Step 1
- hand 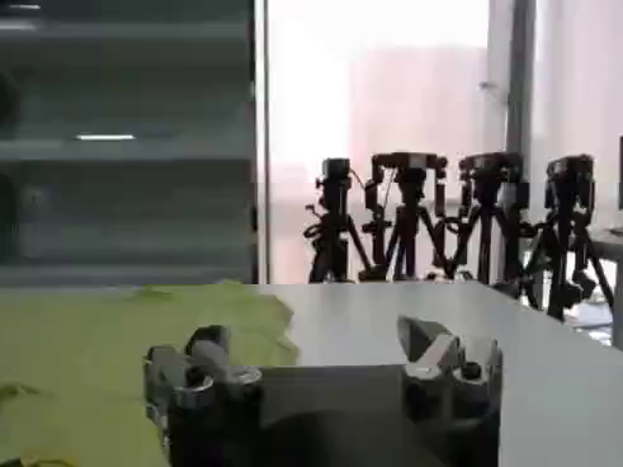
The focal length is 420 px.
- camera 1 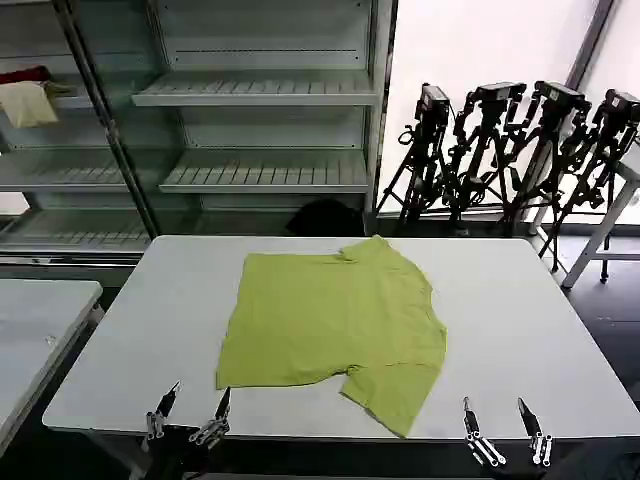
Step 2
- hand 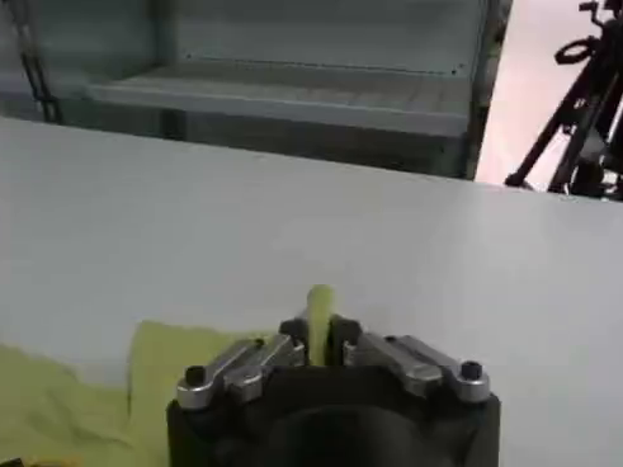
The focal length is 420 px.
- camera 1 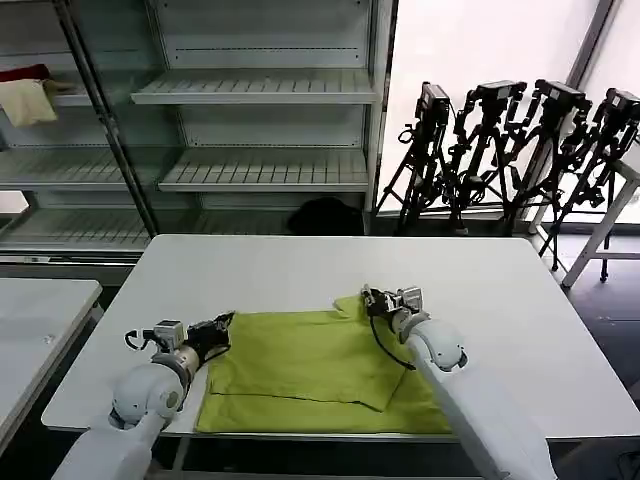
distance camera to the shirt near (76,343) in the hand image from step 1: 1.6 ft
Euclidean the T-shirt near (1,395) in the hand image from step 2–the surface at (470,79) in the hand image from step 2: 3.7 ft
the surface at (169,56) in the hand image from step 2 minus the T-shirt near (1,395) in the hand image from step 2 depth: 3.7 ft
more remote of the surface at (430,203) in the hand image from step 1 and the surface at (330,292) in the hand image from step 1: the surface at (430,203) in the hand image from step 1
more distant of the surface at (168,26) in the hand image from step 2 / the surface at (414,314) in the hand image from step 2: the surface at (168,26) in the hand image from step 2
